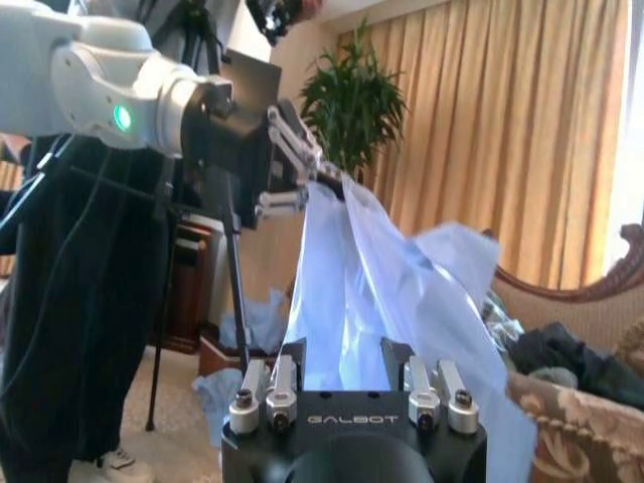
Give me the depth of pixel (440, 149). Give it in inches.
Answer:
Around 102.3 inches.
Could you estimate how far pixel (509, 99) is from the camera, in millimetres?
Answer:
Around 2293 millimetres.
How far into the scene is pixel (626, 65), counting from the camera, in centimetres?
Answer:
Around 191.3 centimetres.
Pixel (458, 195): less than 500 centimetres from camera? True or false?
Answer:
True.
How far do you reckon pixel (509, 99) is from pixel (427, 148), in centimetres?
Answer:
Around 62.4 centimetres.
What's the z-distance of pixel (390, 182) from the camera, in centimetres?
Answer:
Around 283.1 centimetres.
